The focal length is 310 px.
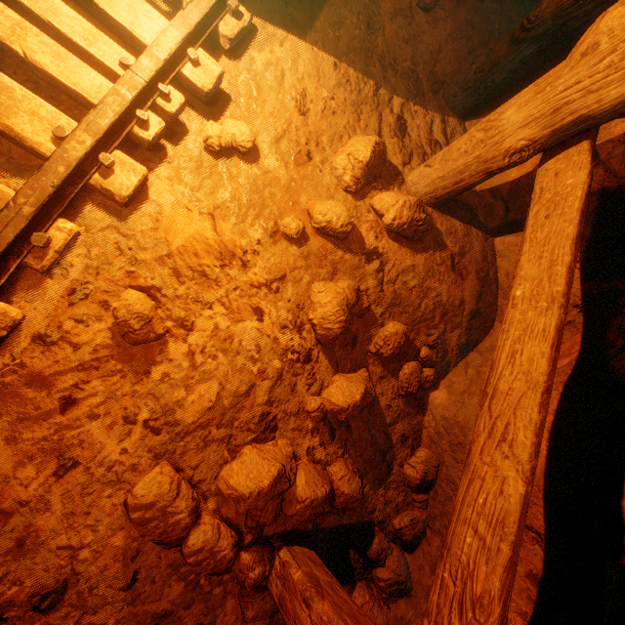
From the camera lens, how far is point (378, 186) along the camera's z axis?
229 cm

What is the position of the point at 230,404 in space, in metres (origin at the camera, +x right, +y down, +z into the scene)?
(-0.41, 0.47, 1.58)

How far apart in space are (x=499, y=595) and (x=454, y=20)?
4.19m

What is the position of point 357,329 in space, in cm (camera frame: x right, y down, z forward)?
(31, 12, 213)

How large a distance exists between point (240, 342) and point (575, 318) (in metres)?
2.08

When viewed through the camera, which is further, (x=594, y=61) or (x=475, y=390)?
(x=475, y=390)

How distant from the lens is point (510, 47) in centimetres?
228

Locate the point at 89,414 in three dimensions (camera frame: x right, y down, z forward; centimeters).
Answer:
(-95, 44, 134)

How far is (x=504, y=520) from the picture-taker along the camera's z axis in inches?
42.0

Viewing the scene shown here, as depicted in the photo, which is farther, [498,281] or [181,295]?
[498,281]

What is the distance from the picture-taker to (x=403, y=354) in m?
2.29

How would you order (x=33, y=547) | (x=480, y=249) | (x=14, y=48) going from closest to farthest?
1. (x=33, y=547)
2. (x=14, y=48)
3. (x=480, y=249)

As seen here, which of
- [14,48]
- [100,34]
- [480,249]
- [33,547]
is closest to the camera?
[33,547]

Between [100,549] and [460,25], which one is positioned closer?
[100,549]

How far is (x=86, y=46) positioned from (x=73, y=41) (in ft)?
0.19

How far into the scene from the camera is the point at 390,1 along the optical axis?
262 centimetres

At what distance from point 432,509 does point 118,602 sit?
5.97ft

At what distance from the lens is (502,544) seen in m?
1.04

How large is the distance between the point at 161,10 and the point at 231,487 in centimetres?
257

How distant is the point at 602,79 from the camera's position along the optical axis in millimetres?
1403

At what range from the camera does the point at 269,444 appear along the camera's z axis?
5.29 feet

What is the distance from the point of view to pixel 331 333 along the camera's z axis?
1.85m

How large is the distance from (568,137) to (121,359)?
2471 millimetres
